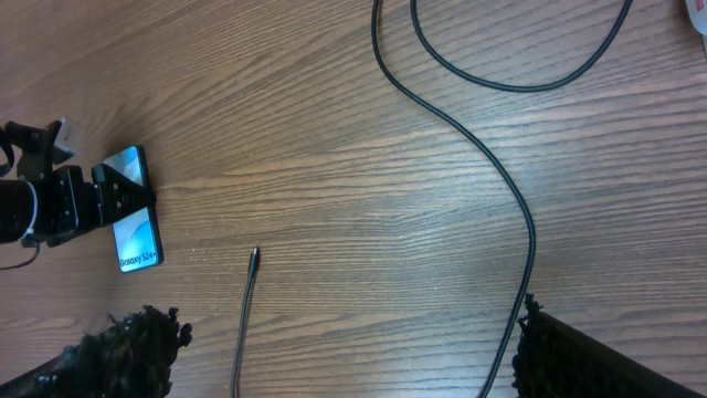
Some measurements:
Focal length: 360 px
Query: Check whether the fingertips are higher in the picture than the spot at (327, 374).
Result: Yes
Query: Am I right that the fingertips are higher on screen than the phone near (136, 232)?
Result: No
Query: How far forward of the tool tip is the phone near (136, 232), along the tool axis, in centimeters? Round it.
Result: 32 cm
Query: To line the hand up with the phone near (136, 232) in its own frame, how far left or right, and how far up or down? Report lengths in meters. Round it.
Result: Left 0.27 m; down 0.16 m
